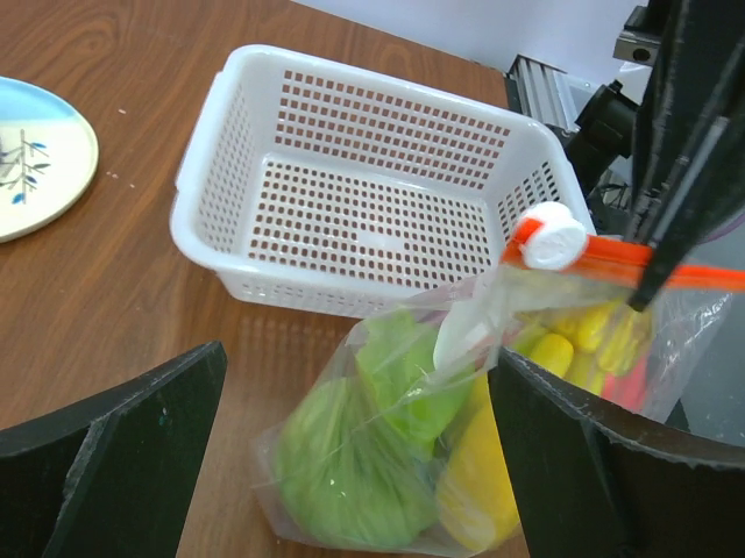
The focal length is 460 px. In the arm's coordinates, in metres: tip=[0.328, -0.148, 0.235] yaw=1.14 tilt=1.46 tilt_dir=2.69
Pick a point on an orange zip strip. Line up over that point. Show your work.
Orange zip strip: at (609, 260)
Spot straight below the gripper: (293, 491)
Offset right in the picture ~ 0.061 m
Offset up in the picture ~ 0.011 m
Picture right, in the arm's axes = (cos(yaw), sin(yaw)) = (cos(1.14), sin(1.14)) = (0.418, 0.909)
Picture up, in the arm's axes = (-sin(yaw), cos(yaw)) = (-0.909, 0.418)
Move = offset right * picture right + offset up * picture up = 0.061 * (0.418, 0.909) + 0.011 * (-0.909, 0.418) = (0.015, 0.060) m
New position = tip + move = (0.328, -0.148) + (0.015, 0.060) = (0.343, -0.088) m
Distance to move = sqrt(0.015**2 + 0.060**2) = 0.062 m
Lined up before moving (within 0.02 m)? 0.062 >= 0.02, so no
